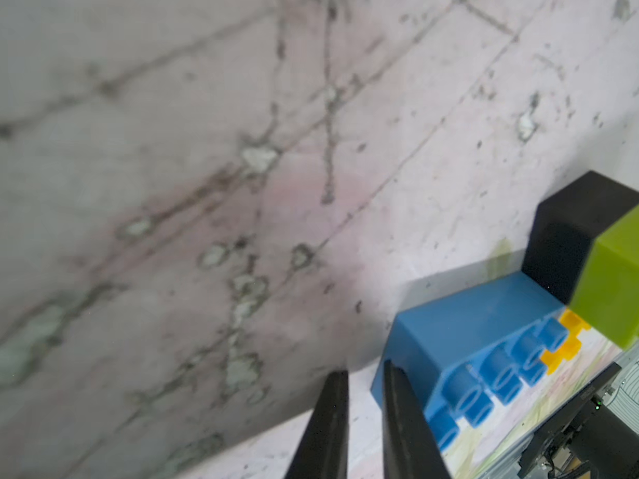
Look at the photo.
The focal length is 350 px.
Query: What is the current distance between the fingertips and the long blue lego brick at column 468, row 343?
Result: 30 mm away.
